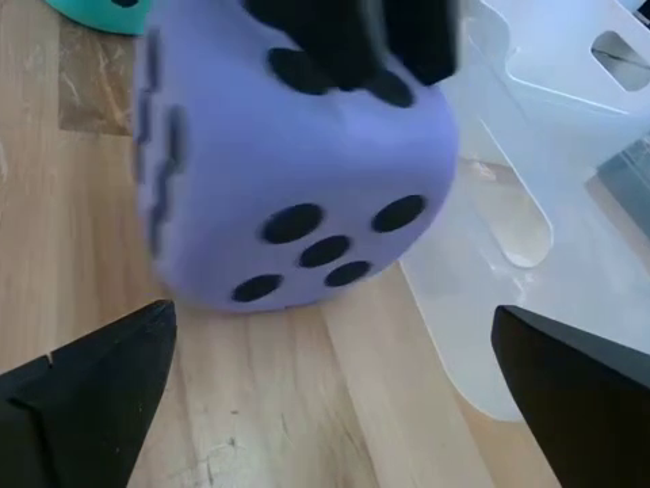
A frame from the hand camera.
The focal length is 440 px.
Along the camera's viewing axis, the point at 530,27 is 34.6 centimeters out.
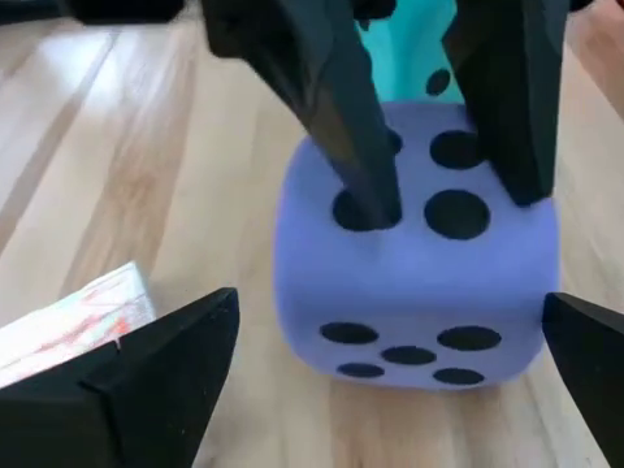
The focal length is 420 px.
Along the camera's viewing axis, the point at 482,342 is 11.3 centimeters out.
